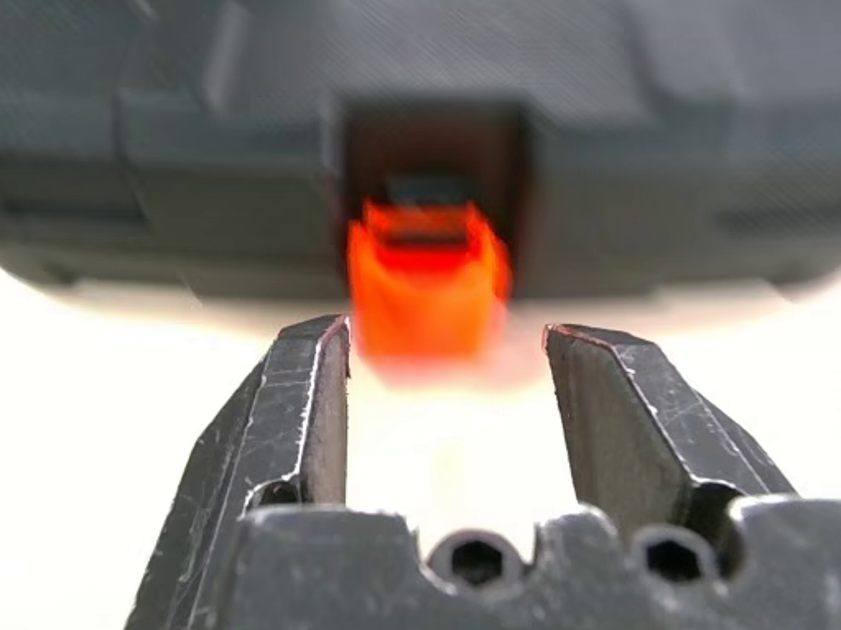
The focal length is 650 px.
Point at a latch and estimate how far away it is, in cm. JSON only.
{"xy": [428, 275], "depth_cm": 12.8}
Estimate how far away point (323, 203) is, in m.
0.12
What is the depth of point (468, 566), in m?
0.06
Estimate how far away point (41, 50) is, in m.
0.13
